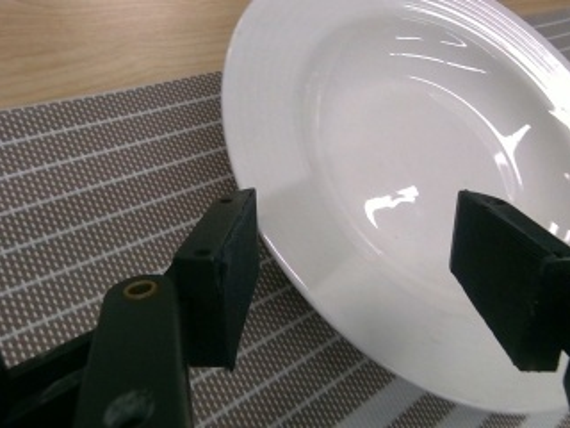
Distance of the point at x=241, y=20 relative to the point at x=16, y=27? In cm, please. The vector from the point at x=16, y=27 to the point at x=241, y=20 has a length of 11.2 centimetres.
In terms of distance to the camera, which is greater: the point at x=260, y=159 or the point at x=312, y=31? Comparing how far the point at x=260, y=159 and the point at x=312, y=31 are from the camera, the farther is the point at x=312, y=31.
Depth reading at the point at x=32, y=102? In cm, please. In this image, the depth of the point at x=32, y=102 is roughly 17.4 centimetres.
Estimate the camera's range to the point at x=16, y=27. In cm, please. The z-distance from the camera to the point at x=16, y=27 is 18.6 centimetres.
